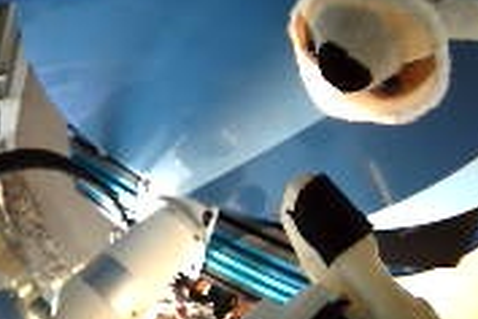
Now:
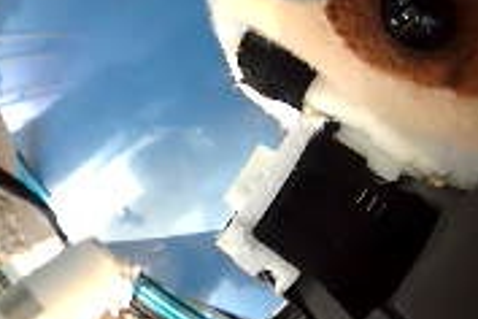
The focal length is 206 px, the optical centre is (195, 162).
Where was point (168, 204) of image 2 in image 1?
[256, 122]
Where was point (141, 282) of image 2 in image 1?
[213, 245]
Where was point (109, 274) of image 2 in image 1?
[185, 236]
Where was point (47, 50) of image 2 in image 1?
[130, 34]
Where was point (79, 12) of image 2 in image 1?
[164, 0]
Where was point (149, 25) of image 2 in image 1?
[229, 1]
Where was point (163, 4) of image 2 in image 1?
out of view
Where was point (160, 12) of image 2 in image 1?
out of view
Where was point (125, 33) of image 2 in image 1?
[210, 9]
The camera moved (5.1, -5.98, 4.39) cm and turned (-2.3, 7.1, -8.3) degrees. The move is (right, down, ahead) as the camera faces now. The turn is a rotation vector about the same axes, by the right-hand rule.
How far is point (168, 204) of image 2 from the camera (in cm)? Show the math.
Same point in image 1: (256, 122)
Lens distortion: small
Corrected for the turn = (256, 122) rotated by (2.3, -7.1, 8.3) degrees = (235, 122)
Parallax in y = 122 − 204 = -82 px
Pixels from centre = 122 − 162 = -40 px
Depth = (focal length × move down − pixels from centre × move ahead) ÷ parallax = (206 × (-5.98) − (-40) × 4.39) ÷ (-82) = (-1231.88 − (-175.6)) ÷ (-82) = -1056.28 ÷ (-82) = 12.9 cm
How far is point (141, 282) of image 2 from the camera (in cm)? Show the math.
Same point in image 1: (213, 245)
Lens distortion: too large to triangulate
Depth by eye ≈ 27.3 cm
